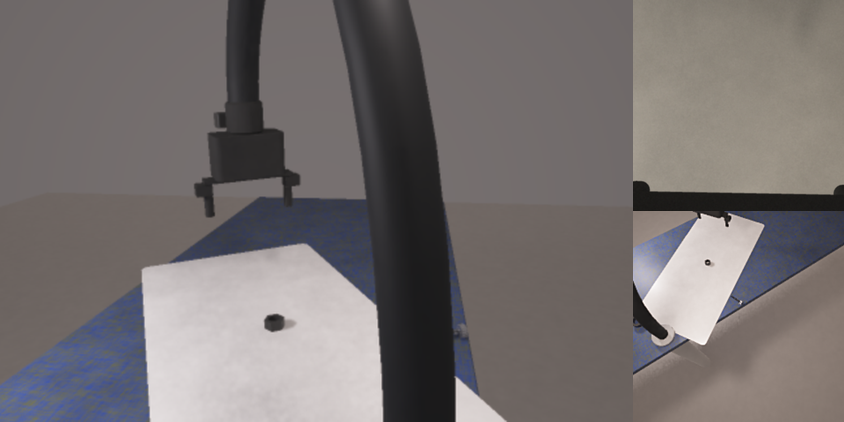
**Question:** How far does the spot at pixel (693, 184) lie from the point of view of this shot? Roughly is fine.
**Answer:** 27 centimetres

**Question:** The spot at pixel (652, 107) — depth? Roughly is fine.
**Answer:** 27 centimetres

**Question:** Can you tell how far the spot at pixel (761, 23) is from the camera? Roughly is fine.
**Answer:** 27 centimetres

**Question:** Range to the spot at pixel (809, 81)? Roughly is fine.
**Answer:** 26 centimetres

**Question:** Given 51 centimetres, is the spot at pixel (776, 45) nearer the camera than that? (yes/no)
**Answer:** Yes

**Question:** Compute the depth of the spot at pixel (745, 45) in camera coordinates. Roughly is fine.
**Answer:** 27 centimetres

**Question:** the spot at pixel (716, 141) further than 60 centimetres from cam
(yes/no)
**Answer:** No

